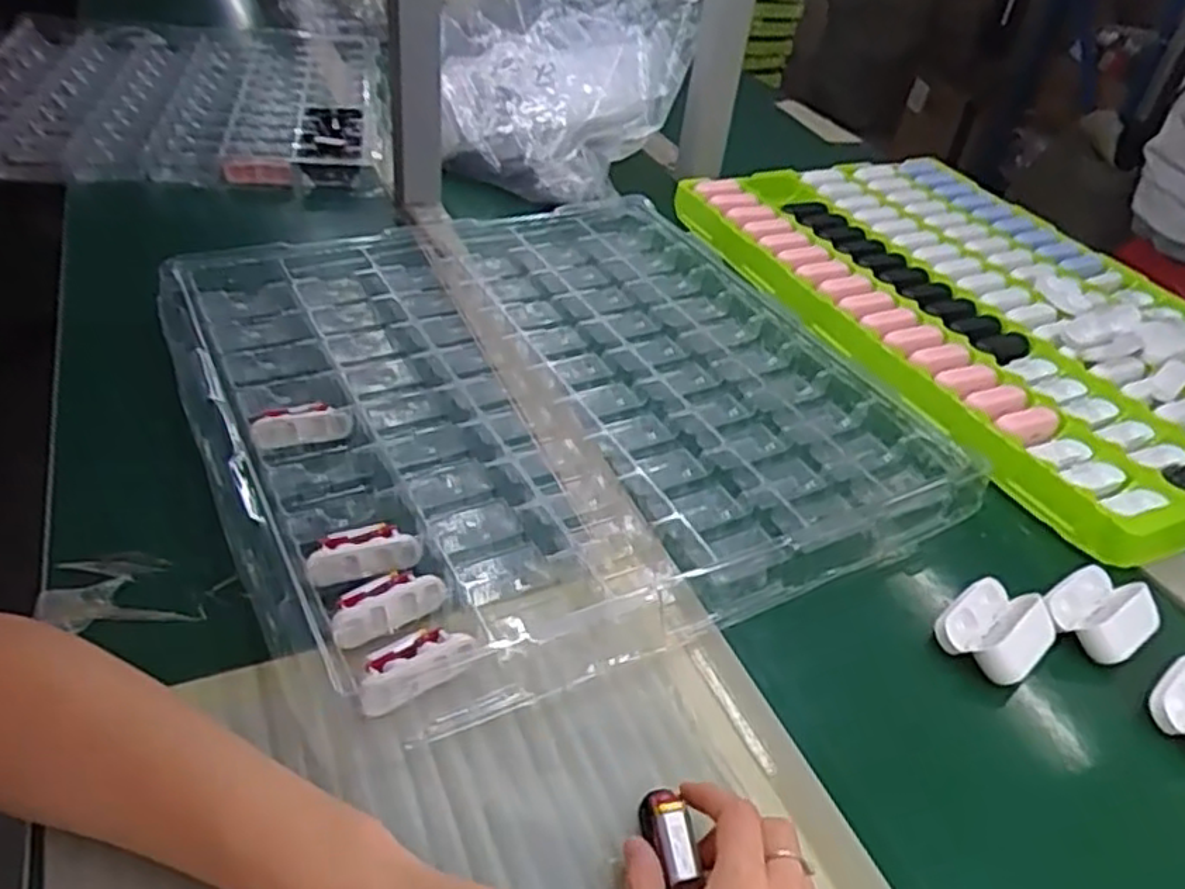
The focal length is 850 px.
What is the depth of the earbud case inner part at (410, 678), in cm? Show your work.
Edge pixels: (358, 700), (473, 637)
Actual span ≈ 6.6 cm
Apparent span = √((473 − 358)² + (700 − 637)²) = 131 px
Distance = focal length × actual span / apparent span = 850 × 6.6 / 131 = 42.8 cm
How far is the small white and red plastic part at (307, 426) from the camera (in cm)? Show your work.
Edge pixels: (249, 434), (353, 420)
Actual span ≈ 7.0 cm
Apparent span = √((353 − 249)² + (434 − 420)²) = 105 px
Distance = focal length × actual span / apparent span = 850 × 7.0 / 105 = 56.7 cm
